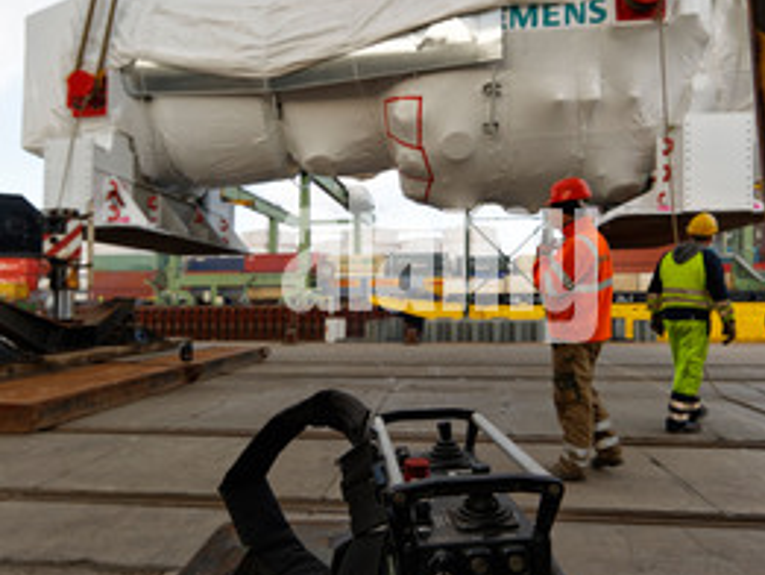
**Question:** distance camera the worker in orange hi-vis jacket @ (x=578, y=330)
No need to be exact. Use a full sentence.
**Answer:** The scene depth at the worker in orange hi-vis jacket @ (x=578, y=330) is 4.7 m.

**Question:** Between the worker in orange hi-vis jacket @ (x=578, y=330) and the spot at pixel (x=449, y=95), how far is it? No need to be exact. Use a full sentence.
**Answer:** The direct distance between the spot at pixel (x=449, y=95) and the worker in orange hi-vis jacket @ (x=578, y=330) works out to 3.0 m.

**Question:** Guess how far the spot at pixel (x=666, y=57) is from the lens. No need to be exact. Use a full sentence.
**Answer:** The range from the camera to the spot at pixel (x=666, y=57) is 6.6 m.

